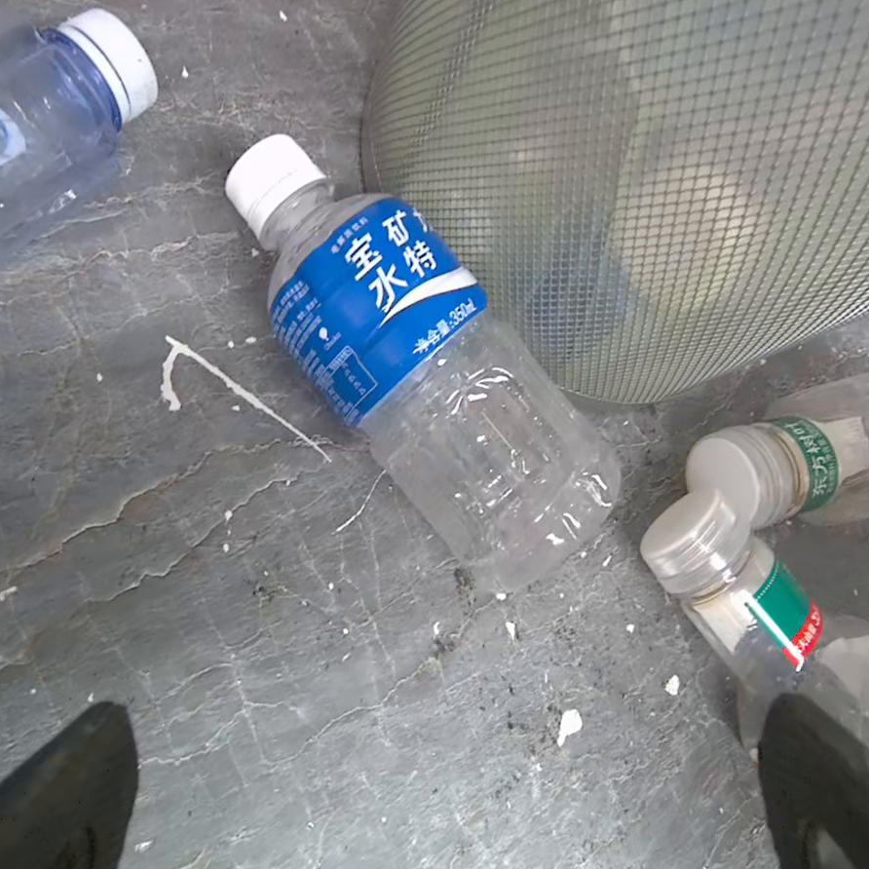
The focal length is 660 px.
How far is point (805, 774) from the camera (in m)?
0.085
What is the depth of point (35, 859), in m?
0.075
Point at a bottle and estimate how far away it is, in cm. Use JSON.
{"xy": [424, 371], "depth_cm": 20.1}
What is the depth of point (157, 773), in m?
0.188
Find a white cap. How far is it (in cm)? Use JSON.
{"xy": [98, 30], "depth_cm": 21.1}
